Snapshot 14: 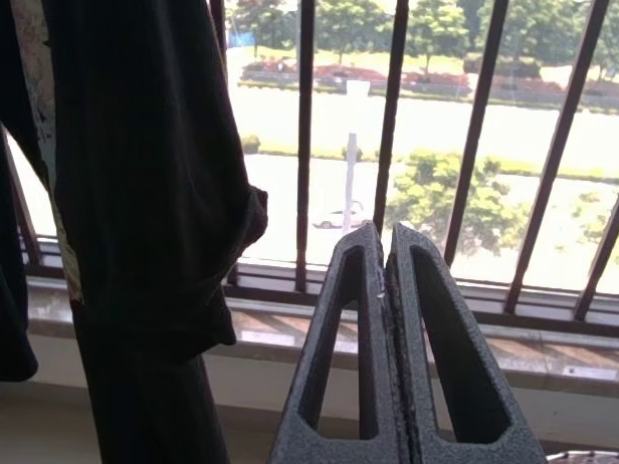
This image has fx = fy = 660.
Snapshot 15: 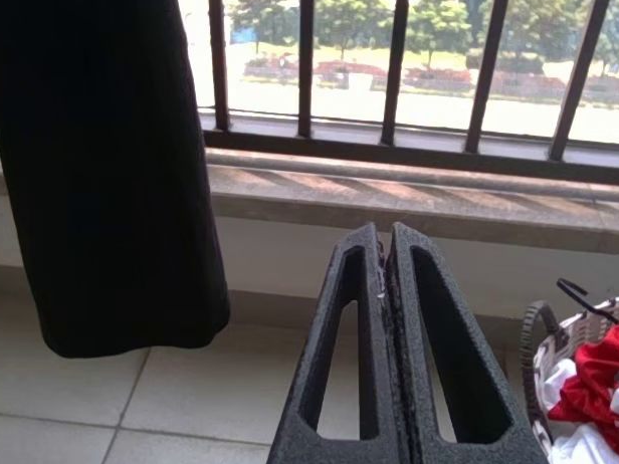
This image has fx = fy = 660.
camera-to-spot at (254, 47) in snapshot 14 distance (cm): 95
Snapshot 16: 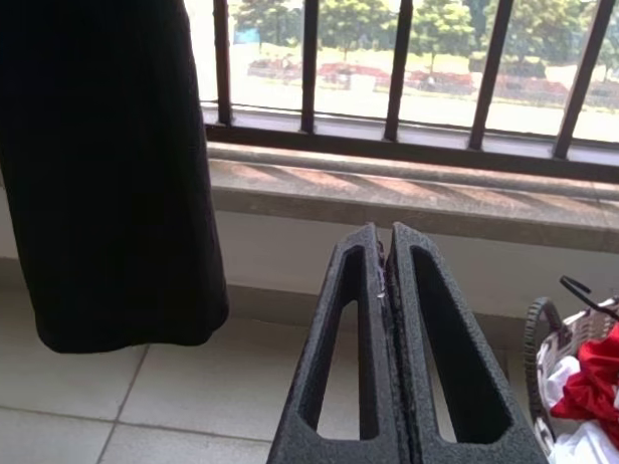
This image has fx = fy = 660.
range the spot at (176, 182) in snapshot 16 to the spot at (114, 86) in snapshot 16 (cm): 6
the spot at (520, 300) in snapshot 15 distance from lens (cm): 103
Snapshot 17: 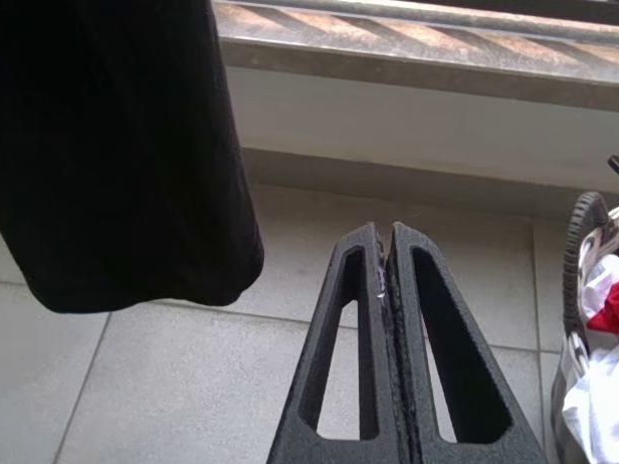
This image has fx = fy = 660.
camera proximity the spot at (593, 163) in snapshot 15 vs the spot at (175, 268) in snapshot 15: spot at (175, 268) in snapshot 15
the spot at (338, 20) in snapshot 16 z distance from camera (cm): 94
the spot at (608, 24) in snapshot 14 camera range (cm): 88
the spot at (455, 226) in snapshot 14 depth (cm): 107
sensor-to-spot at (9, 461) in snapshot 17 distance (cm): 77
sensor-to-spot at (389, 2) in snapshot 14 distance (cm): 89
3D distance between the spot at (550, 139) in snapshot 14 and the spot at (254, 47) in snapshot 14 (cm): 45
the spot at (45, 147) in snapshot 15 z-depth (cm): 36
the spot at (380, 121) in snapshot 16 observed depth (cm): 101
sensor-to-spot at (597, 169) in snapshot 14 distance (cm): 102
